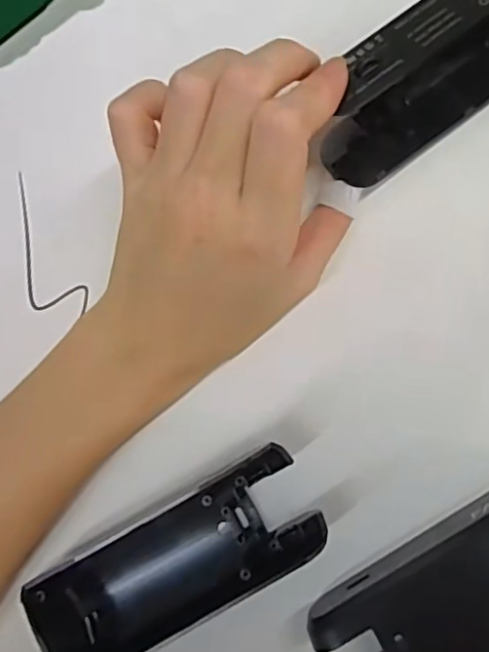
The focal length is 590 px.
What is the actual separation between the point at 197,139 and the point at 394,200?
93 mm

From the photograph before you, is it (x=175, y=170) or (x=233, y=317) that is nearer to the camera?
(x=175, y=170)

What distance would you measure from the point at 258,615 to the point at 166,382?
10.7 centimetres

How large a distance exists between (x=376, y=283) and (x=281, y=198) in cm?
7.8

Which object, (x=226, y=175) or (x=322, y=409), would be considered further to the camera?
(x=322, y=409)

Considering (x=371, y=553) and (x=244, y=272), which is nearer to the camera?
(x=244, y=272)

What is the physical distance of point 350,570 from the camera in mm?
239

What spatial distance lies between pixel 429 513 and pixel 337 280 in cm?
10.2

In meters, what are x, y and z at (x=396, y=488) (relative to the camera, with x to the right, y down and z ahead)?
(0.063, 0.066, 0.240)

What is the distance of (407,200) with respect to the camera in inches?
9.32

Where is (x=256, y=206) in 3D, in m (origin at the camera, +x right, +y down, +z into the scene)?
(0.004, -0.037, 0.183)

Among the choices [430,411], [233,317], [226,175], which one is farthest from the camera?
[430,411]

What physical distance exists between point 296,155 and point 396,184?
0.079 meters

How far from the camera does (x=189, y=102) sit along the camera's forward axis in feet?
0.592

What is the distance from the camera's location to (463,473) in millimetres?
236

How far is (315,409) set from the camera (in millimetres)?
245

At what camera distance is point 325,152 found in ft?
0.724

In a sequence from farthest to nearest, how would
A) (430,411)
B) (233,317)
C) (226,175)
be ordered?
(430,411)
(233,317)
(226,175)

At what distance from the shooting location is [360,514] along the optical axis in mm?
240

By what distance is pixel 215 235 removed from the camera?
0.627 feet

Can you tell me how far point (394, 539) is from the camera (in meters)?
0.237

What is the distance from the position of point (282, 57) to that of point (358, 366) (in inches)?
4.87

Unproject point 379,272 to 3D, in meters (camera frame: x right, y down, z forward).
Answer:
(0.057, -0.023, 0.241)
